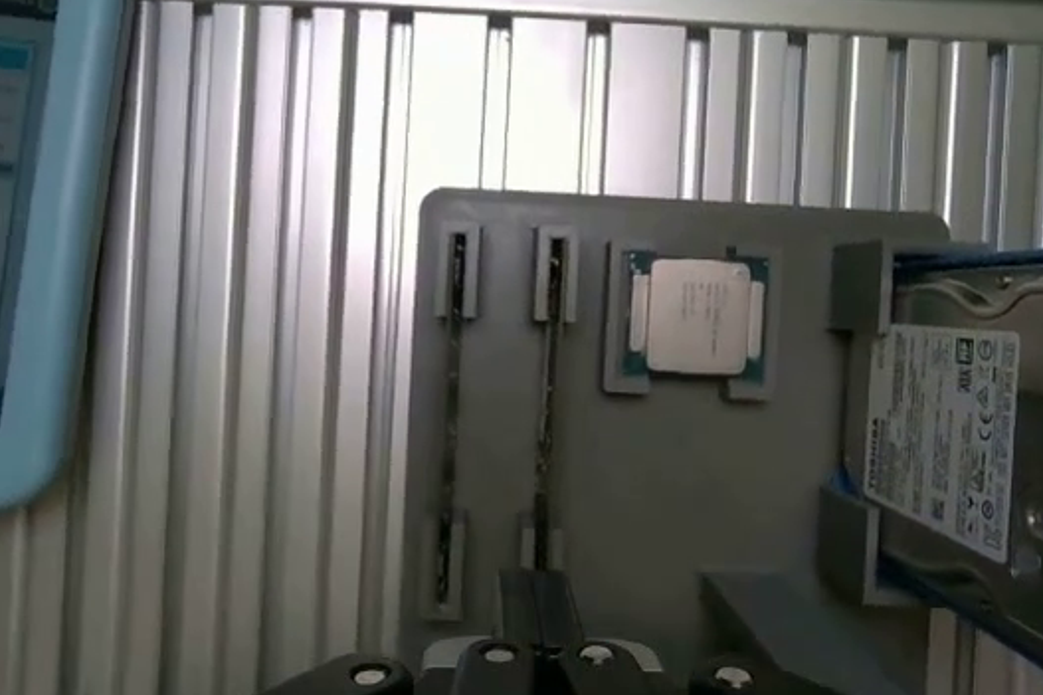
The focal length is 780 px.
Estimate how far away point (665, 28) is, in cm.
31.2
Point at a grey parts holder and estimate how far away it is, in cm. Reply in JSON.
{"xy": [679, 480], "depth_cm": 30.2}
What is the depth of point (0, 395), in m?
0.28
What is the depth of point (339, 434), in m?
0.31
